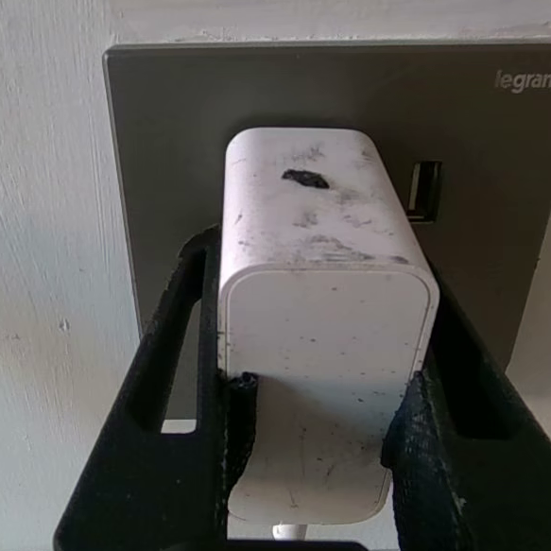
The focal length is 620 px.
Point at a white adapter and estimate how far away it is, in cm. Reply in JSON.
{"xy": [327, 304], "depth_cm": 9.0}
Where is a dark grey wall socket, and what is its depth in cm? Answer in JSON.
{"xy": [461, 109], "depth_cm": 12.6}
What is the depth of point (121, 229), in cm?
14.6
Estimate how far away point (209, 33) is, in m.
0.12
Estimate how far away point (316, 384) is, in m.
0.10
